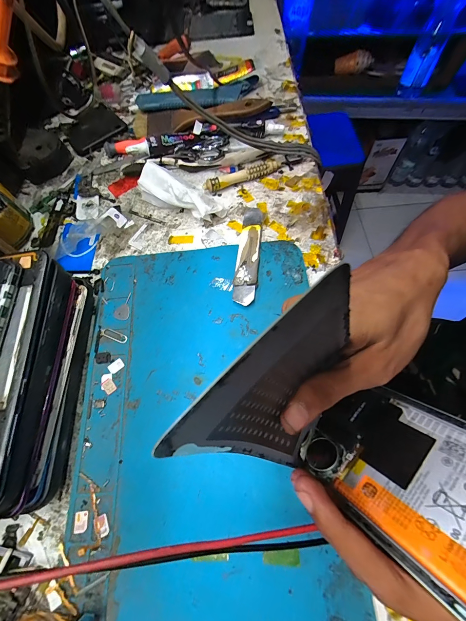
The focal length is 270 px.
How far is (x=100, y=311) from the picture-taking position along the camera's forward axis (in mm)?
253

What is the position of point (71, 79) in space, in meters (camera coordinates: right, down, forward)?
(-0.248, -0.355, 0.416)

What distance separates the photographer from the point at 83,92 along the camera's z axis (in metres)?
0.406

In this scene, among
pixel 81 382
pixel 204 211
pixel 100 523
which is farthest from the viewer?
pixel 204 211

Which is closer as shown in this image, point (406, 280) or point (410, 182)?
point (406, 280)

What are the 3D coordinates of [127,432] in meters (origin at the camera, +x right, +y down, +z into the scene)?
(-0.082, 0.095, 0.211)

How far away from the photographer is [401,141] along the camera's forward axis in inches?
44.67

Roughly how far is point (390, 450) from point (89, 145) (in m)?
0.435

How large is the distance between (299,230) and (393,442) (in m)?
0.201

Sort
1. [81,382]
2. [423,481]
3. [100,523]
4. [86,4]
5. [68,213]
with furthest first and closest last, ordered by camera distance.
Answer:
1. [86,4]
2. [68,213]
3. [81,382]
4. [100,523]
5. [423,481]

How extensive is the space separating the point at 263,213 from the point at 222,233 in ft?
0.162

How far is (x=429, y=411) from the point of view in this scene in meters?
0.157

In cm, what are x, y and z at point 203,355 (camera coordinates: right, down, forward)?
(-2.6, 3.9, 23.3)

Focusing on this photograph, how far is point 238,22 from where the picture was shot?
0.468 metres

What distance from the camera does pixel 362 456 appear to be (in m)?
0.156

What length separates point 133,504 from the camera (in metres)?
0.191

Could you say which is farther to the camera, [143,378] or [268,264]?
[268,264]

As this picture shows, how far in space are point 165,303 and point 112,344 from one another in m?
0.058

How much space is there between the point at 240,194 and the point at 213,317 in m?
0.151

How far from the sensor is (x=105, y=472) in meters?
0.200

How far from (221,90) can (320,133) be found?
0.740 metres

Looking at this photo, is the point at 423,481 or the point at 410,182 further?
the point at 410,182

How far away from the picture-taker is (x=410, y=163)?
1245 mm
